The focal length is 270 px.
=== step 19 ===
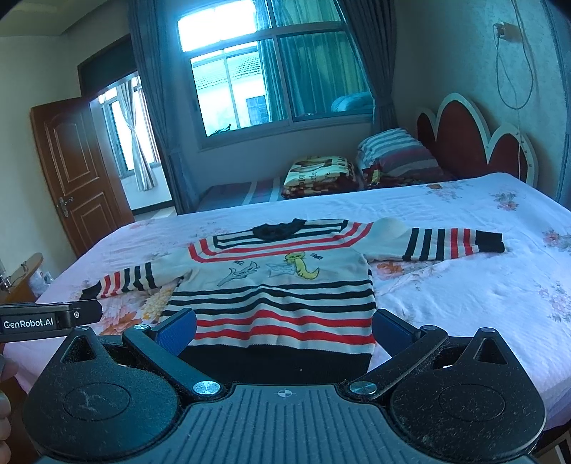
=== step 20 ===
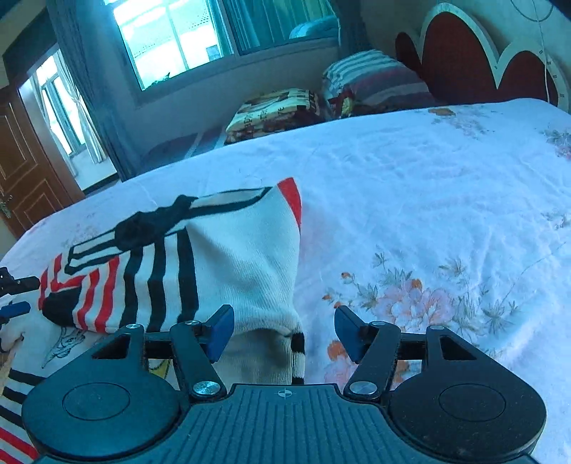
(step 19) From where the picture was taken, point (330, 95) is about 228.6cm away.
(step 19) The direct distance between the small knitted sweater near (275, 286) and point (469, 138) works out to 161.9cm.
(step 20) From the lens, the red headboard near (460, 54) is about 83.6cm away.
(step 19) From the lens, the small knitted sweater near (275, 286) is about 56.0cm away.
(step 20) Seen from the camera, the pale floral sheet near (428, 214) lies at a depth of 25.9cm.
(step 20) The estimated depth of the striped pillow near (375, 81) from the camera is 109.2cm.
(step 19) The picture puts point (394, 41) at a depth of 166.6cm.
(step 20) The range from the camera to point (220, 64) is 153.9cm.
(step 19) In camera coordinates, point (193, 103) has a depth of 209.1cm.
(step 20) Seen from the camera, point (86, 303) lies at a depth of 26.3cm.
